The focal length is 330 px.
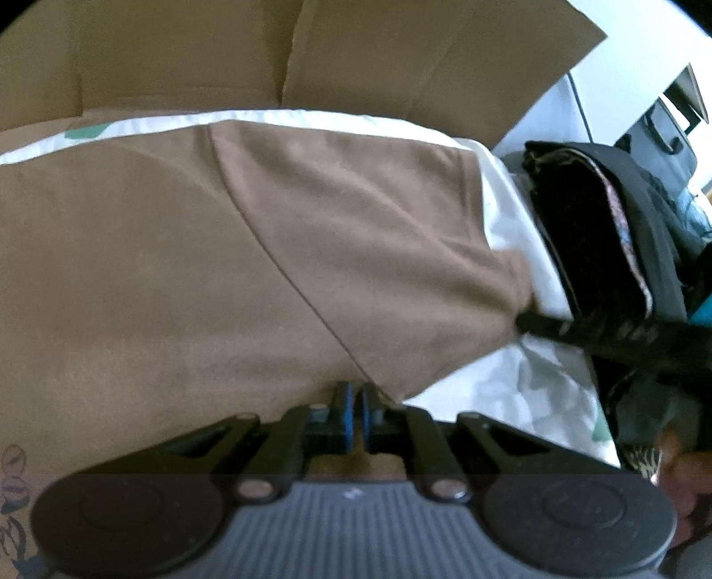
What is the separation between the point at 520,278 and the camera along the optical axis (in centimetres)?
21.7

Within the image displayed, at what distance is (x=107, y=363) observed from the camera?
0.379ft

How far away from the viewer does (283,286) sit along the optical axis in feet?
0.535

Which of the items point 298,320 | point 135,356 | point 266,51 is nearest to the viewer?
point 135,356

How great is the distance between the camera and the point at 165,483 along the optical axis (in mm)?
53

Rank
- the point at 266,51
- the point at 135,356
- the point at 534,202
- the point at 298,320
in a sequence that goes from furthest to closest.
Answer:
the point at 534,202
the point at 266,51
the point at 298,320
the point at 135,356

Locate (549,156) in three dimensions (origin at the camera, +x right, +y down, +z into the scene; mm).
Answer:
(172, -130, 226)

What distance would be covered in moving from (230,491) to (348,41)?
10.52 inches

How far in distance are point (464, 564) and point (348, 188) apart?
20.2cm

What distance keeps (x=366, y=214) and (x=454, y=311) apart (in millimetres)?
80

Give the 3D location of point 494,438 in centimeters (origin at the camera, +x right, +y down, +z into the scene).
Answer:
(4.0, 3.7, 8.0)

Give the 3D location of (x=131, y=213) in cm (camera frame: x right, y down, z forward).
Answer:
(-12.6, -5.3, 15.1)

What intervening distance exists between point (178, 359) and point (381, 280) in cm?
11.3

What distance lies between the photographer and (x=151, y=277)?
0.142 metres

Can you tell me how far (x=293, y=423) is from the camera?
0.087 metres

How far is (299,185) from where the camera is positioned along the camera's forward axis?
0.628 ft

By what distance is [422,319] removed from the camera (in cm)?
17.9

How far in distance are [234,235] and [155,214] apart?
0.050m

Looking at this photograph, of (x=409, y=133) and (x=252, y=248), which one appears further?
(x=409, y=133)

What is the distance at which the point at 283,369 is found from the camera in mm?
145

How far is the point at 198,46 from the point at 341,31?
0.113 meters

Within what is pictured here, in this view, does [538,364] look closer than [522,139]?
Yes

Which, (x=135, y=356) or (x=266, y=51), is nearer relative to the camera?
(x=135, y=356)
